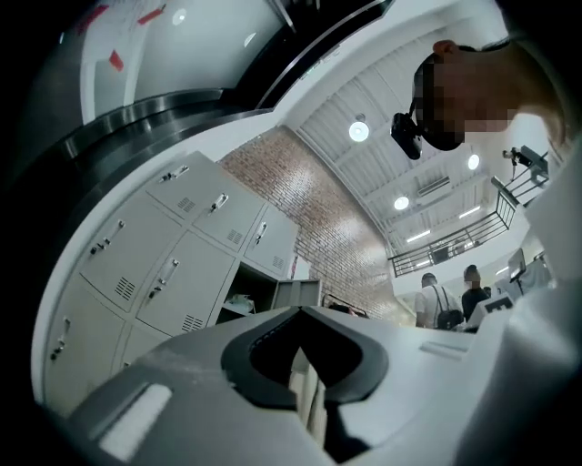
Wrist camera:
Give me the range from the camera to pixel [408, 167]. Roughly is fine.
10 ft.

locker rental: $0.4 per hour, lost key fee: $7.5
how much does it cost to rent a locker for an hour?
renting a locker costs $0.4 per hour.

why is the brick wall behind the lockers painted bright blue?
the brick wall isn't blue, it's a brownish, reddish colour.

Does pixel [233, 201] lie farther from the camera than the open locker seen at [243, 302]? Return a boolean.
True

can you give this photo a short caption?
a fisheye gripper view of a bright room with grey lockers, a brick wall and a few people.

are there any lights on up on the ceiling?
yep, several are on

